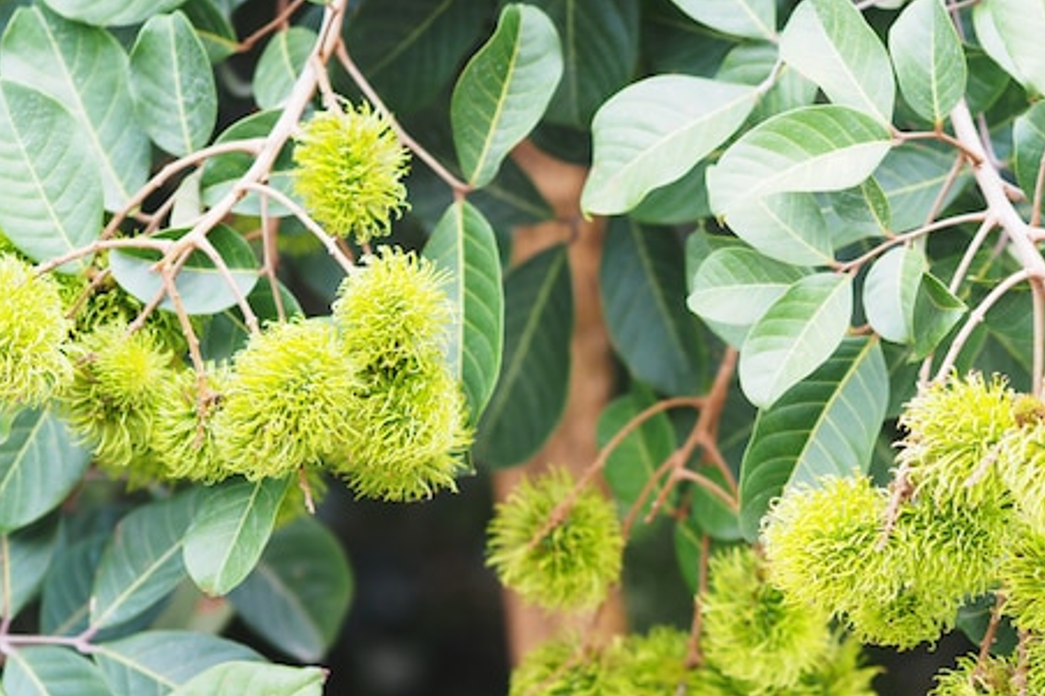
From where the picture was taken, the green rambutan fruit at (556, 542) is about 73.9 cm away.
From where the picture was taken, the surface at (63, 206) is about 66.7 cm away.
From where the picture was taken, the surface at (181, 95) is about 70.8 cm away.
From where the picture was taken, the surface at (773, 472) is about 67.3 cm away.
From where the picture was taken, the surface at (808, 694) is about 74.0 cm away.
